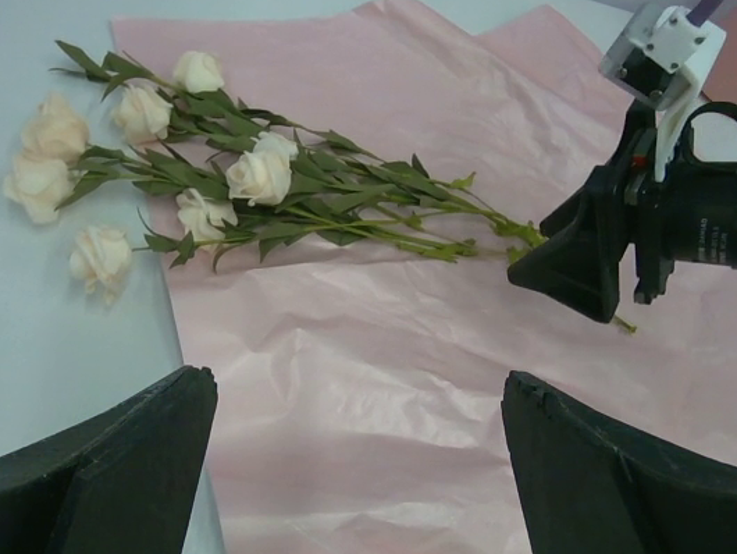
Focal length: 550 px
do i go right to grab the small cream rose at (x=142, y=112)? No
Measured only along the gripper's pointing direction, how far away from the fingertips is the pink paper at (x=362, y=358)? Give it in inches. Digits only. 5.5
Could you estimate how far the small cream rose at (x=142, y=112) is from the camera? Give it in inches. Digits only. 15.5
